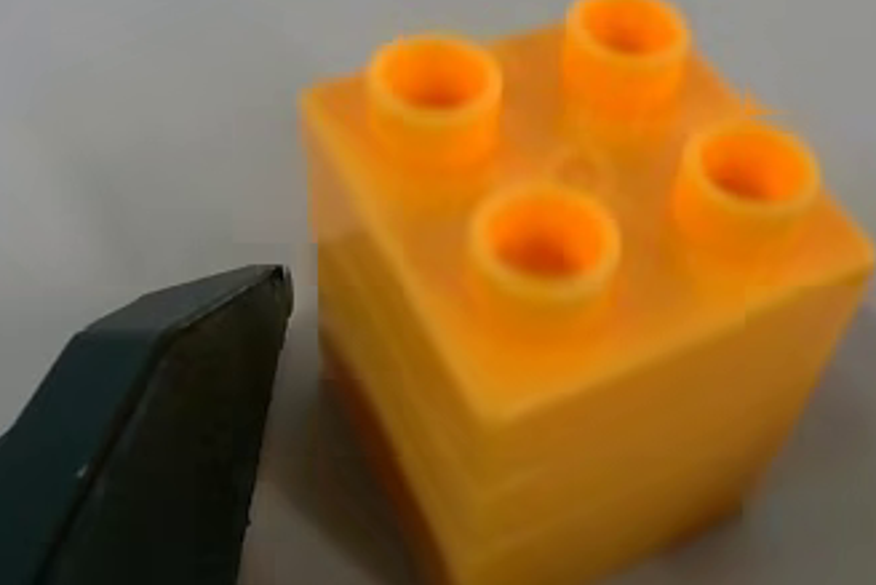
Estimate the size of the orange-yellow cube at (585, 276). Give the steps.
True size ≈ 5.1 cm
Opposite edges: (474, 42), (703, 525)
Size in pixels = sqrt((703 - 474)^2 + (525 - 42)^2) = 535 px
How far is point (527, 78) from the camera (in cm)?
9.8
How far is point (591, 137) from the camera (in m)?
0.093
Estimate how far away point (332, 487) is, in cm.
10.4
